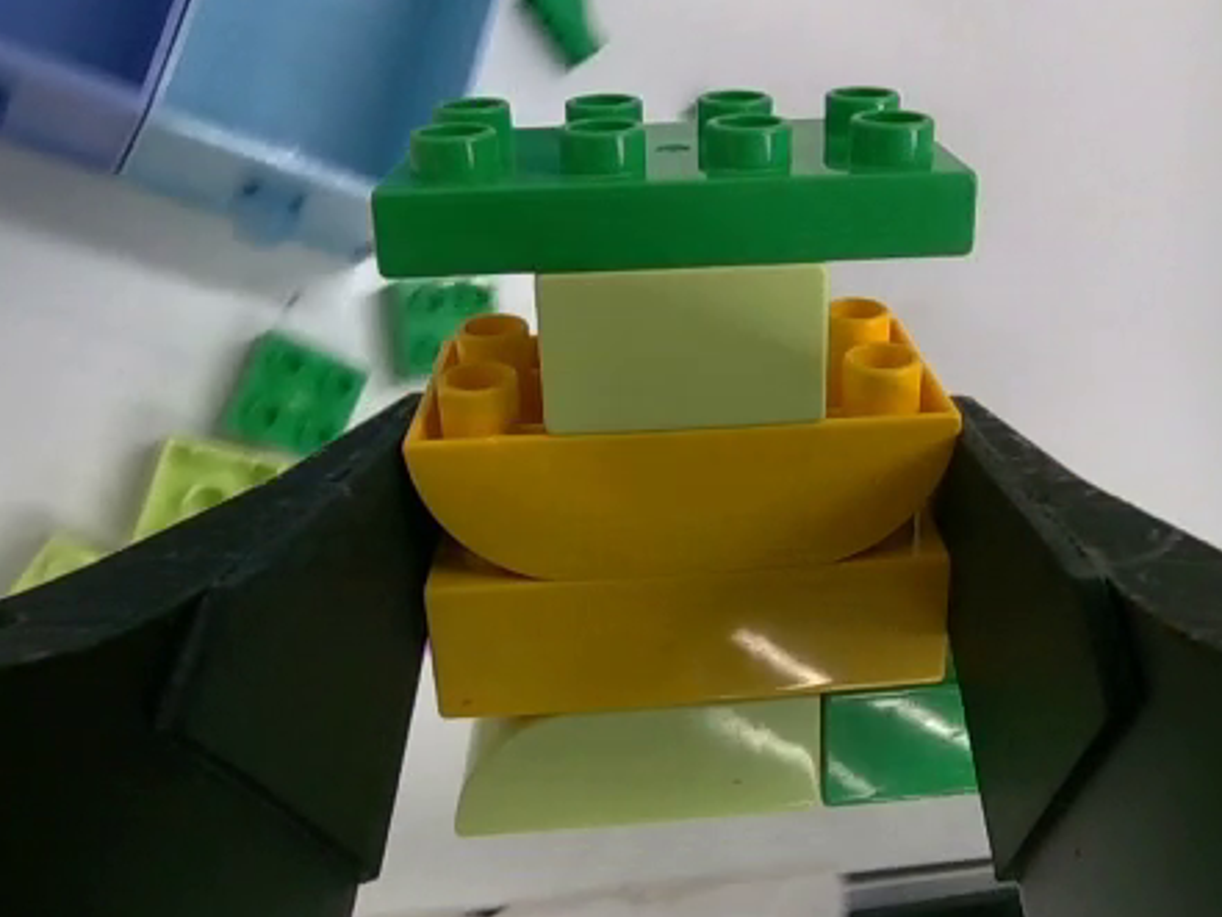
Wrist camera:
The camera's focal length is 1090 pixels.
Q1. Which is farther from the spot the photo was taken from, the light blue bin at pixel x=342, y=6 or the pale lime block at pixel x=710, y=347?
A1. the light blue bin

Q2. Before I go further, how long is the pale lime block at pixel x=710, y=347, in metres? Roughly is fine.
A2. 0.03m

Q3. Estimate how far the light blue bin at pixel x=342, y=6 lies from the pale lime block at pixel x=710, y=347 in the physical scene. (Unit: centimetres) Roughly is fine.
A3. 28cm

